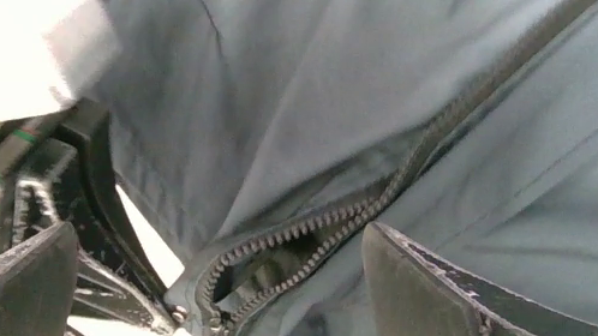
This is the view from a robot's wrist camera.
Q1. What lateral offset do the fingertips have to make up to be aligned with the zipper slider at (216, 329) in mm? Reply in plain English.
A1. 5 millimetres to the left, roughly.

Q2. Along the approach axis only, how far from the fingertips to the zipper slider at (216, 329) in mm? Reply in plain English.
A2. Looks like 20 millimetres.

